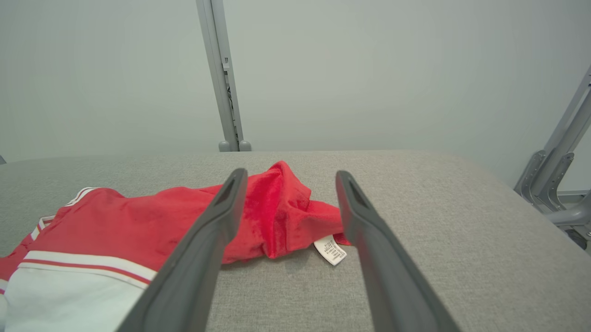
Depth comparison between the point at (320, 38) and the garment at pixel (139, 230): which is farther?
The point at (320, 38).
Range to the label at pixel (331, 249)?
0.235m.
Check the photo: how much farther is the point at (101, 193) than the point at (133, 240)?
0.057m.
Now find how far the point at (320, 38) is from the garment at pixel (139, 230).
0.582m.
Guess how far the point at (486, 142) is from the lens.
0.708m.
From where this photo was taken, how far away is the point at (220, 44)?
0.610m.
